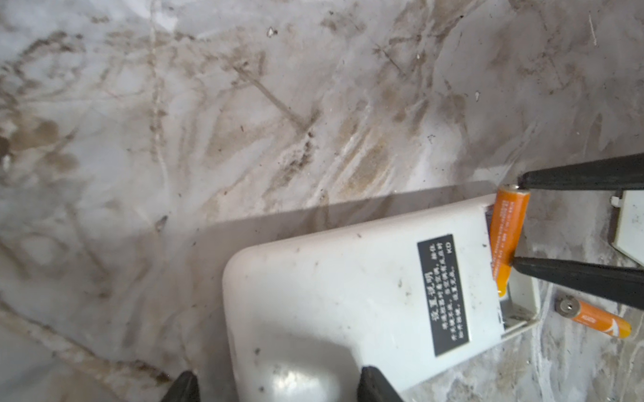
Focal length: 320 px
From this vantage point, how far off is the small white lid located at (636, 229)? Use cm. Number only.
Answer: 20.7
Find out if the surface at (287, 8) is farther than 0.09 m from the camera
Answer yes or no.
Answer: Yes
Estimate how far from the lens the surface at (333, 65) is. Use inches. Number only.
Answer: 5.1
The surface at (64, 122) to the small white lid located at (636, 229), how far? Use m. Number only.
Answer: 0.280
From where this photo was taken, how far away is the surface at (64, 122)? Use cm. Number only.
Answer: 8.4
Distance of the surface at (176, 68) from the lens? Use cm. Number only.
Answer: 10.1
